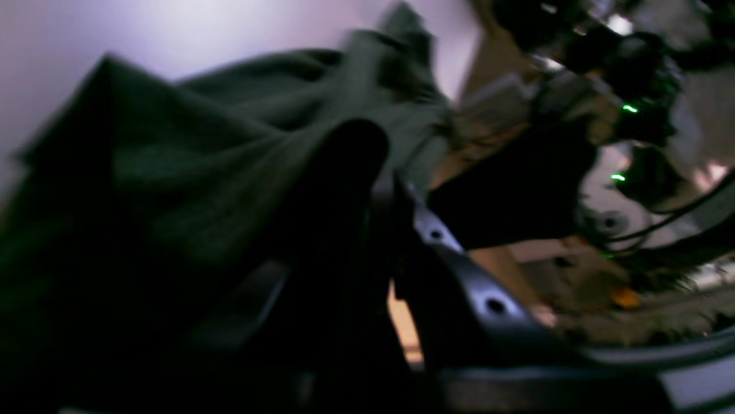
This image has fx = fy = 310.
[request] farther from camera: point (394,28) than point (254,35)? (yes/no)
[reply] Yes
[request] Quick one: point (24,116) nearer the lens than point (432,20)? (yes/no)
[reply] Yes
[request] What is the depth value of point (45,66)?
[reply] 4.8 inches
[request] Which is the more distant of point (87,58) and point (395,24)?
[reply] Point (395,24)
